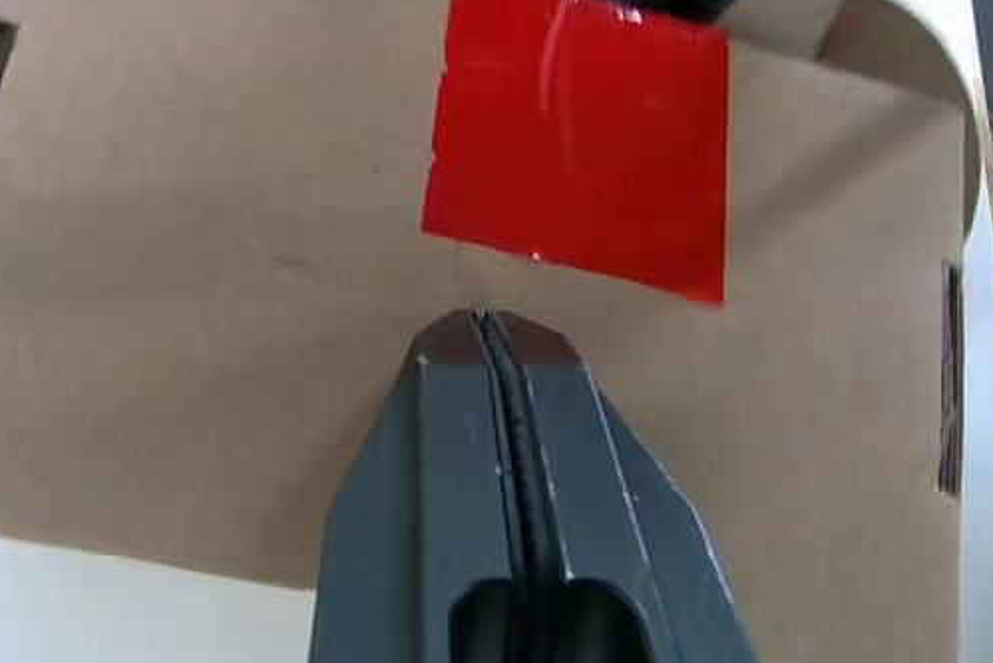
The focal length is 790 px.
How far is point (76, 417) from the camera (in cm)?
9.3
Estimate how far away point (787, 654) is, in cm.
9.9
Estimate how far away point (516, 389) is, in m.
0.080
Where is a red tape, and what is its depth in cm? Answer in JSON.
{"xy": [584, 128], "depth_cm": 11.6}
